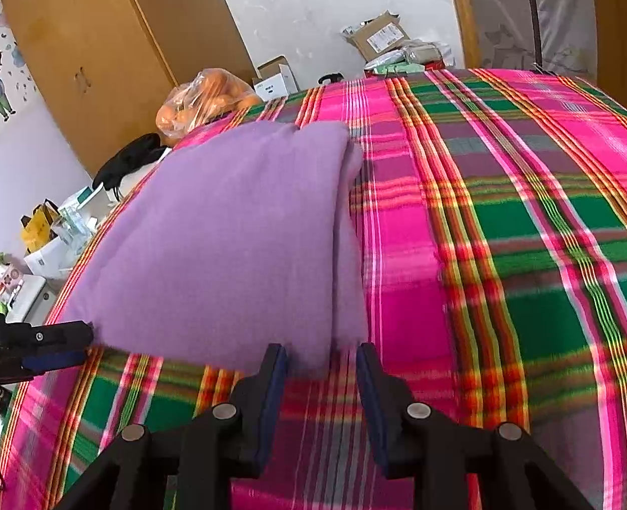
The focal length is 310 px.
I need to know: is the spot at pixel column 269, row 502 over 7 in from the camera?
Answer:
no
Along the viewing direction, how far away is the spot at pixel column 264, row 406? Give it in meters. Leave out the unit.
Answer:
0.076
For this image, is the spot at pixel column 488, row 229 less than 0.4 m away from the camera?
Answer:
yes
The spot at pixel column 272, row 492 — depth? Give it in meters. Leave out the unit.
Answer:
0.100
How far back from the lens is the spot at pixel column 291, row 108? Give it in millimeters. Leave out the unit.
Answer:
426
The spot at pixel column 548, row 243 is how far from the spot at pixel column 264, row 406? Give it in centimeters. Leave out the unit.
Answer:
16.9
